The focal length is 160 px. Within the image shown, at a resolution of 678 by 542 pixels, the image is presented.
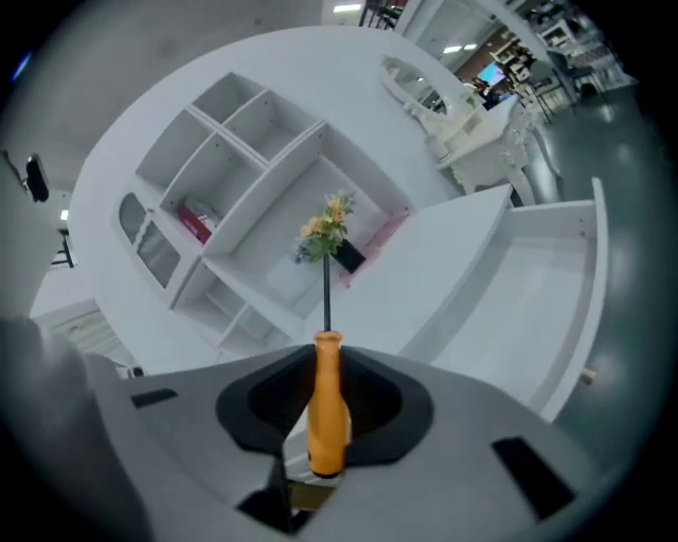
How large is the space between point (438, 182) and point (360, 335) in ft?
3.428

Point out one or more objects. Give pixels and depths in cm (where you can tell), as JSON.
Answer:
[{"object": "screwdriver", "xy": [326, 414], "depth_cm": 9.4}, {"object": "drawer", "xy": [551, 297]}]

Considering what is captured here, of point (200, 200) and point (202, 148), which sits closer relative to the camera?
point (202, 148)

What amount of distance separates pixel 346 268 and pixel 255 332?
61.7 cm

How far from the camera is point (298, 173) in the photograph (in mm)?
700

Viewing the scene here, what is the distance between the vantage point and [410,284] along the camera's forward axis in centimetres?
33.6

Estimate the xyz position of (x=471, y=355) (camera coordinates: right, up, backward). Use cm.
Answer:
(26.1, -15.9, -22.4)

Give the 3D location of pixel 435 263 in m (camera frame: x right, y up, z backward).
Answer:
(0.222, 0.016, -0.310)

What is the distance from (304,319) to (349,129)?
1.060m

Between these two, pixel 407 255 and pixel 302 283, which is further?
pixel 302 283

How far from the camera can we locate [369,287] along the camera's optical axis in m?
0.483

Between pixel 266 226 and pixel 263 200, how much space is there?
14.3 centimetres

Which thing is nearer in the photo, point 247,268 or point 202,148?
point 202,148

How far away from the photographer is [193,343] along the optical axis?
0.761 m

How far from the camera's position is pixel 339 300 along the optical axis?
61.1 centimetres

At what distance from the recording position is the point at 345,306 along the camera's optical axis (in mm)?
522

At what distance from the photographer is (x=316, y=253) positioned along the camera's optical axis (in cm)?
67.8

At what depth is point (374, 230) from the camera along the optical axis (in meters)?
0.815
